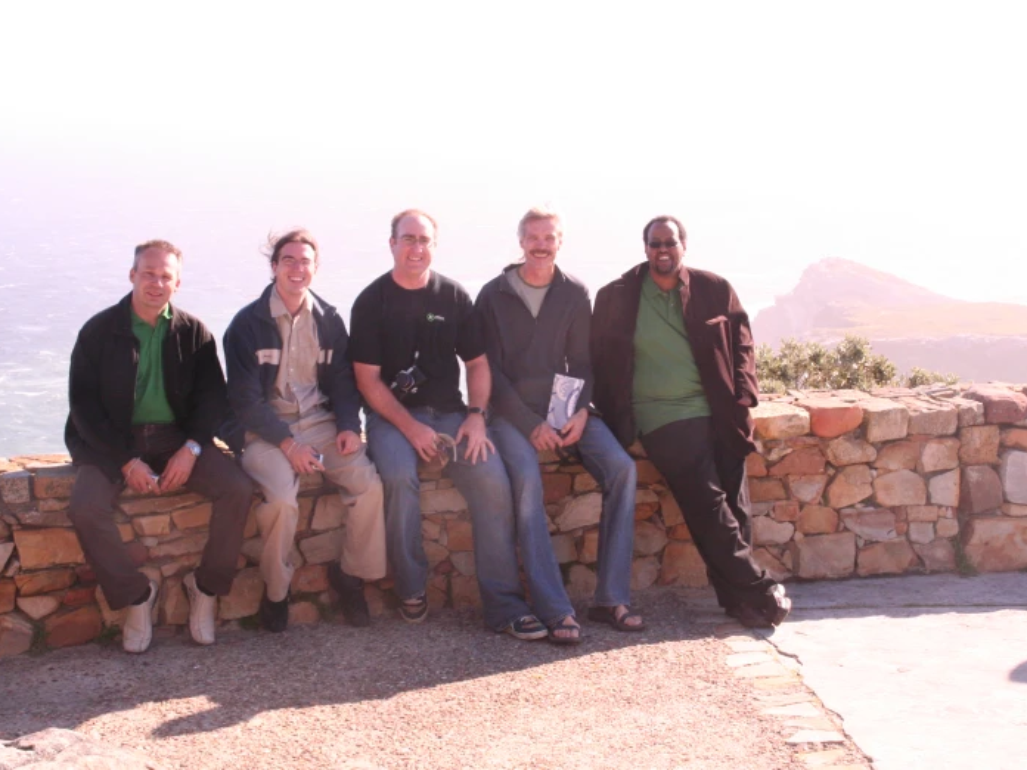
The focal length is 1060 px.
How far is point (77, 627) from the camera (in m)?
4.445
